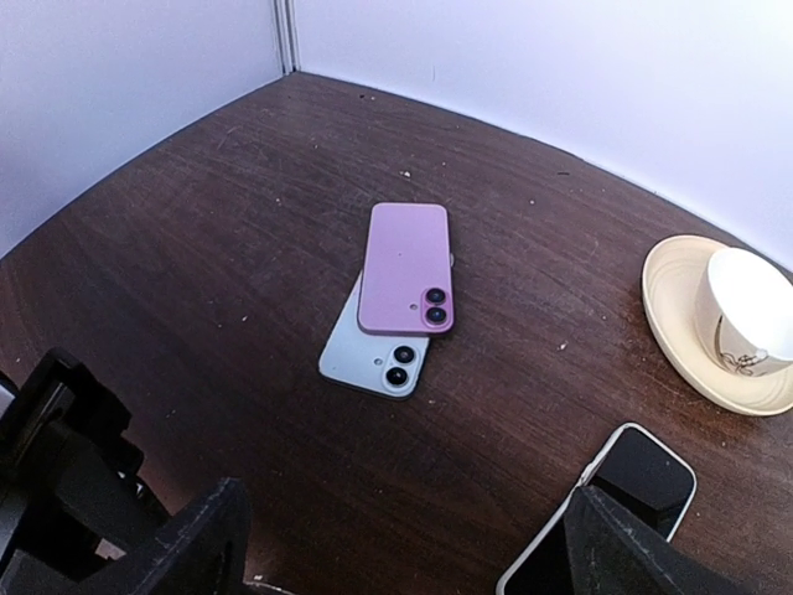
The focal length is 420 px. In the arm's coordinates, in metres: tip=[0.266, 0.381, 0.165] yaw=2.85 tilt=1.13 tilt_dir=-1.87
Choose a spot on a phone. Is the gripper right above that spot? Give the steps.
Phone: at (635, 476)
Where the gripper would land: (408, 566)
Error right in the picture: about 0.150 m
Error up in the picture: about 0.041 m
Picture right, in the arm's axes = (cos(yaw), sin(yaw)) = (cos(2.85), sin(2.85)) = (-0.958, 0.287)
Picture up, in the arm's axes = (-sin(yaw), cos(yaw)) = (-0.287, -0.958)
Move = error right * picture right + error up * picture up = 0.150 * (-0.958, 0.287) + 0.041 * (-0.287, -0.958) = (-0.155, 0.004) m
Target = tip + move = (0.266, 0.381) + (-0.155, 0.004) = (0.111, 0.385) m
Distance to move = sqrt((-0.155)^2 + 0.004^2) = 0.155 m
Lined up (within 0.02 m)? 0.155 >= 0.02, so no
